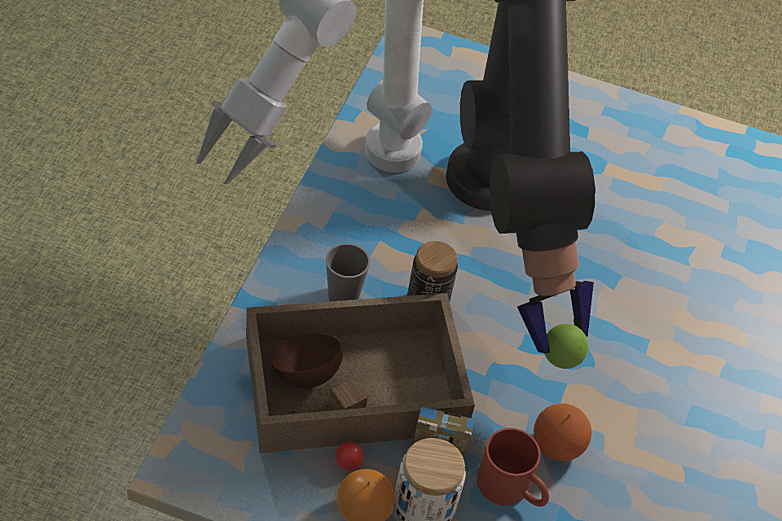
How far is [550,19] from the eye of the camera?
1.730 m

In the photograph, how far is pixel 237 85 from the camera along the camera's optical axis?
68.95 inches

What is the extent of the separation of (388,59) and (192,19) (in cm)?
170.7

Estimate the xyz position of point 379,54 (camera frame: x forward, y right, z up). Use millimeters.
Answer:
(2311, -22, 381)

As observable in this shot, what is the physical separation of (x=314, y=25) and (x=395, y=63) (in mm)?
268

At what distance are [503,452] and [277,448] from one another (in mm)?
318

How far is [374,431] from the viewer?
175.8cm

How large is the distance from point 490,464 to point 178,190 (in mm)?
1633

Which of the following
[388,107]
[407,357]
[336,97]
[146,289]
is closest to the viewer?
[407,357]

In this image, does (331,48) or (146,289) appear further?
(331,48)

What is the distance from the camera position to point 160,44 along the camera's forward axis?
135.58 inches

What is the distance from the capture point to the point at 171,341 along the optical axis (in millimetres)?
2819

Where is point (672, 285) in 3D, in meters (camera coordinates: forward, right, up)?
(2.027, 0.457, -0.040)

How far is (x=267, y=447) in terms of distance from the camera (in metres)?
1.744

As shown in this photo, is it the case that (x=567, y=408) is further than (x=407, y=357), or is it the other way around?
(x=407, y=357)

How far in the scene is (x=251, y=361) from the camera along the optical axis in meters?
1.796

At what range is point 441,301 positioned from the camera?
1861 millimetres
